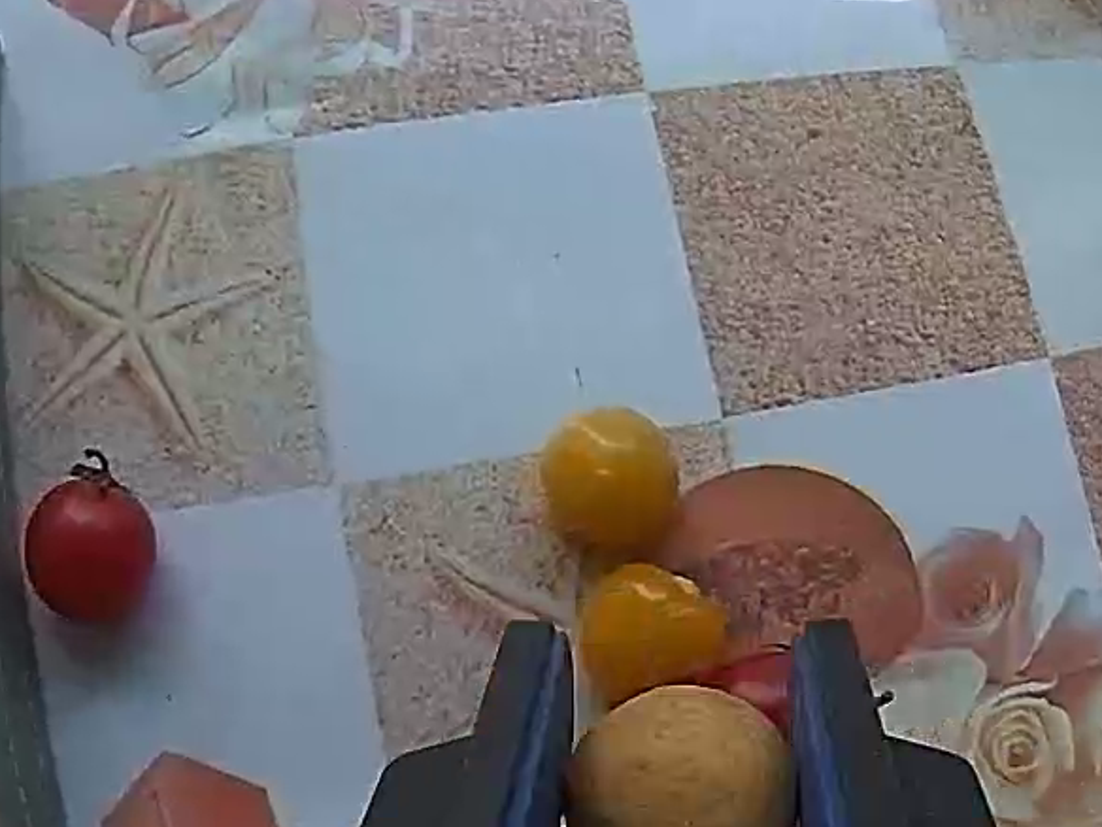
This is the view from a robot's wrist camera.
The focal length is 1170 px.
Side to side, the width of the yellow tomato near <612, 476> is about 0.8 in.
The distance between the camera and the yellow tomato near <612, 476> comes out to 7.0 in.
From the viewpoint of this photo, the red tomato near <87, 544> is 6.2 in away.
